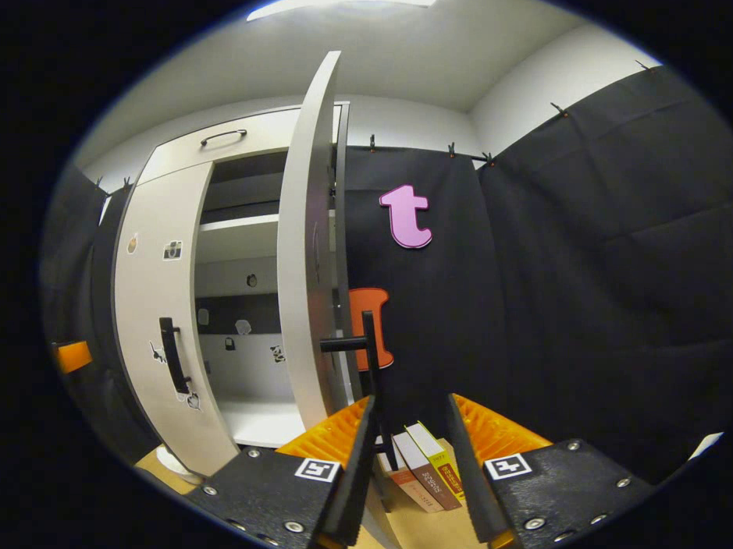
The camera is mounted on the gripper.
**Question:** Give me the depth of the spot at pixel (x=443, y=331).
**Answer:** 89.2 centimeters

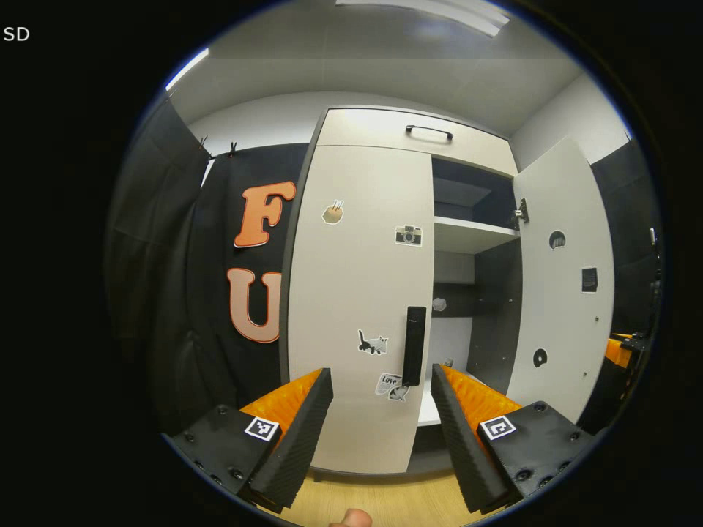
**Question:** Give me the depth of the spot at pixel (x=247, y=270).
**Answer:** 106.7 centimeters

